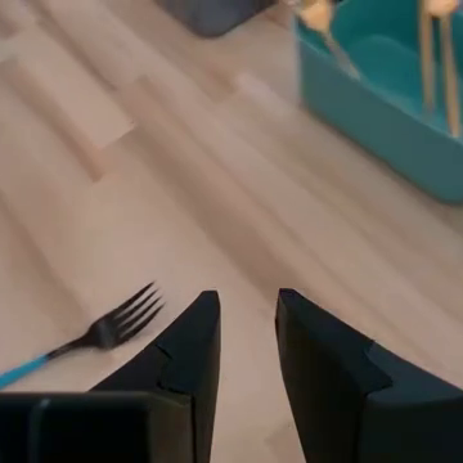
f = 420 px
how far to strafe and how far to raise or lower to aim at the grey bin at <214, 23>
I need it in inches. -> 0.4 inches to the left / 4.3 inches up.
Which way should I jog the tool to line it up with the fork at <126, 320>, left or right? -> Left.
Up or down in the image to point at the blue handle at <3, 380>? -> Down.
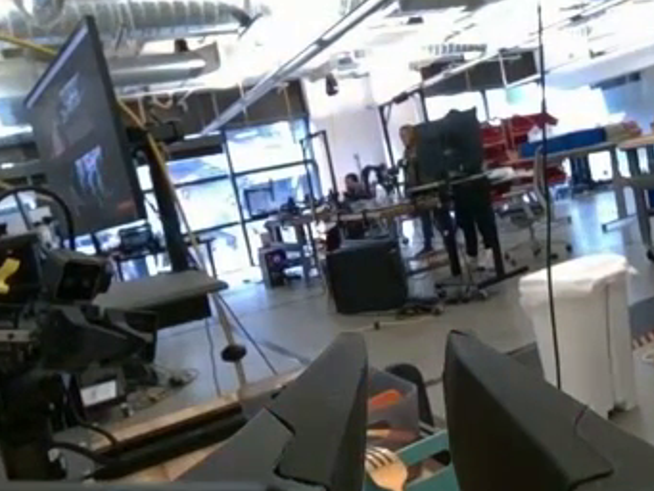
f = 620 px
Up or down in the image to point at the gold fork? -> Down.
